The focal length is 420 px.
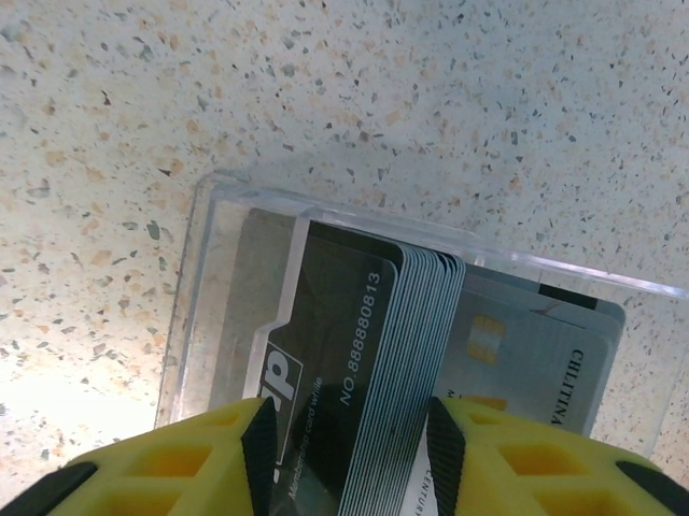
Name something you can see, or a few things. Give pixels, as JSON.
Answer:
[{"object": "clear plastic box", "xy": [215, 258]}]

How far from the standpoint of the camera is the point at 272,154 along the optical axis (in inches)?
4.78

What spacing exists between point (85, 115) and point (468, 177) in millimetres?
116

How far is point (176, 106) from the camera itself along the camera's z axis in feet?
0.36

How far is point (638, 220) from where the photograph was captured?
0.604 feet

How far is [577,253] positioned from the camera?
174mm

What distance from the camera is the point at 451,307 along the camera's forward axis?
0.09 m

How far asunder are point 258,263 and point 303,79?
55mm

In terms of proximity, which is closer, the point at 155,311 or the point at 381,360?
the point at 381,360

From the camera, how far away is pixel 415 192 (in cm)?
14.1

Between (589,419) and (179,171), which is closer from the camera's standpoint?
(589,419)

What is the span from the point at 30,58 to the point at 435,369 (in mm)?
116

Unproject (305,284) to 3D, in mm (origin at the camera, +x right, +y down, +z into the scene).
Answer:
(-9, 5, 92)

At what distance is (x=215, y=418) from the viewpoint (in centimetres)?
7.9

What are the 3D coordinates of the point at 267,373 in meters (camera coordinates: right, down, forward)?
(-0.018, 0.026, 0.099)

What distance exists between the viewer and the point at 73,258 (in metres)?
0.11

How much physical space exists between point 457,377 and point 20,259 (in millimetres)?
111

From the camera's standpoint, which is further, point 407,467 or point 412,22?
point 412,22
